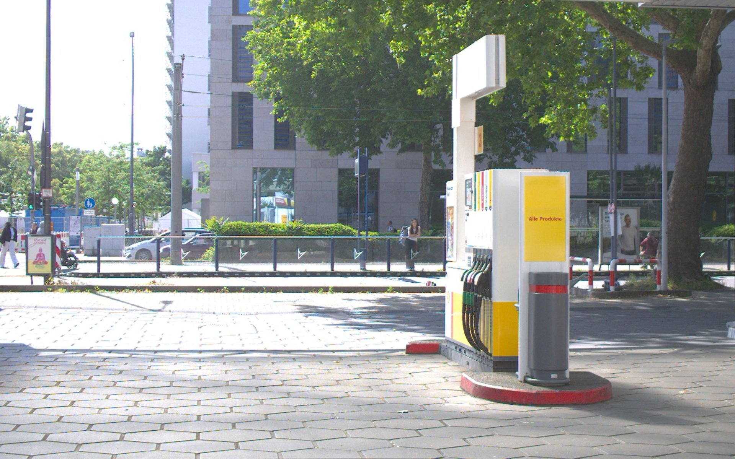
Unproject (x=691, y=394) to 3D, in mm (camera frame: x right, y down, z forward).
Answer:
(2808, 1456, 11284)

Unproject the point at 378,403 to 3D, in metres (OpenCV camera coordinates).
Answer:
(0.11, 1.44, 10.64)

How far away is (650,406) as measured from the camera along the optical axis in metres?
10.5

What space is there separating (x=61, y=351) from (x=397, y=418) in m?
5.92

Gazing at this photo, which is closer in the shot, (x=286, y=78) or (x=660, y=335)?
(x=660, y=335)

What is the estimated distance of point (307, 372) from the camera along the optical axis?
12810mm

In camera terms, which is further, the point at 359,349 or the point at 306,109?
the point at 306,109

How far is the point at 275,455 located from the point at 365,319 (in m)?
13.1

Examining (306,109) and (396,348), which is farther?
(306,109)

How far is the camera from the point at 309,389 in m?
11.5

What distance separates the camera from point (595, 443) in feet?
28.3

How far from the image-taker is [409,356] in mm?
14498

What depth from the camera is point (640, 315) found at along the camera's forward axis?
2167 cm

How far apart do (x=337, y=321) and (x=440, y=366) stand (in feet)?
23.9

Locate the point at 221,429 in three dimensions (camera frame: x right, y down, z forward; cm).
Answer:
(-100, 141, 910)

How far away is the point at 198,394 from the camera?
1113 centimetres

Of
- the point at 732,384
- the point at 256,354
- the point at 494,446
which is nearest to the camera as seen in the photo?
the point at 494,446

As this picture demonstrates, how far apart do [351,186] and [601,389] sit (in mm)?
67409

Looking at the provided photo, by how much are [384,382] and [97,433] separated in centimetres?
376

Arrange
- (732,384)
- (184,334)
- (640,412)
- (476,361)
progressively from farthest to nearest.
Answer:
(184,334) → (476,361) → (732,384) → (640,412)

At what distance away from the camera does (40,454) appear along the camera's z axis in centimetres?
811

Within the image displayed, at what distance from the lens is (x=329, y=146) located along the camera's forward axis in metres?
67.3

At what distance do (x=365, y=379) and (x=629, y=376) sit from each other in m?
2.58
